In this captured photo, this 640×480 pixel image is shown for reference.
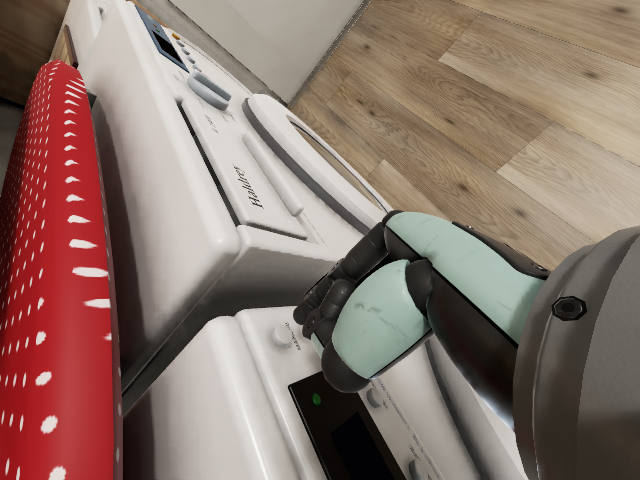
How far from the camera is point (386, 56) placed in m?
1.124

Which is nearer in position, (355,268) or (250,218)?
(355,268)

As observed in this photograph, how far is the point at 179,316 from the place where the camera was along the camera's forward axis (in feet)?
0.607

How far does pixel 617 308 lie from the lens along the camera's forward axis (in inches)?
1.24

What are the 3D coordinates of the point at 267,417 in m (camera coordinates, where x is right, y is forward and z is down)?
(-0.025, 0.126, 0.086)

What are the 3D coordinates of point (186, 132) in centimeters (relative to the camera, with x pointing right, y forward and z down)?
(-11.8, 23.0, -9.5)

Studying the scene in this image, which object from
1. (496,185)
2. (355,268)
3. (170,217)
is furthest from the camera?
(496,185)

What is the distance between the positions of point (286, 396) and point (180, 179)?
0.163 meters

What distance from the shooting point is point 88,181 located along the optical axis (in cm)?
19.8

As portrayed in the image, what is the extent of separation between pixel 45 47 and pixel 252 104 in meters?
0.956

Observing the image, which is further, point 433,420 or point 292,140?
point 292,140

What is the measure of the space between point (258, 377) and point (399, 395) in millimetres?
141

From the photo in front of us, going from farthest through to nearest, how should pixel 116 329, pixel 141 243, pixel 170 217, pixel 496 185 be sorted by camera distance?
pixel 496 185 > pixel 141 243 > pixel 170 217 > pixel 116 329

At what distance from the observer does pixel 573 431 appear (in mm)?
33

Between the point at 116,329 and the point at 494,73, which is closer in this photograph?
the point at 116,329

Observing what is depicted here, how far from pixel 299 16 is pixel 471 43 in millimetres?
725

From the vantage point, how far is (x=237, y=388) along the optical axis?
129 mm

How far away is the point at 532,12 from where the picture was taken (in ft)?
2.736

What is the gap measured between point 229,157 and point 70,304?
159 millimetres

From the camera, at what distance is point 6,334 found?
18.3 cm

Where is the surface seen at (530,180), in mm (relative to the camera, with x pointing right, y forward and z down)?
(618, 765, -175)

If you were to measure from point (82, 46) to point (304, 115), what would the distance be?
37.29 inches

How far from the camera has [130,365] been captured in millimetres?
202
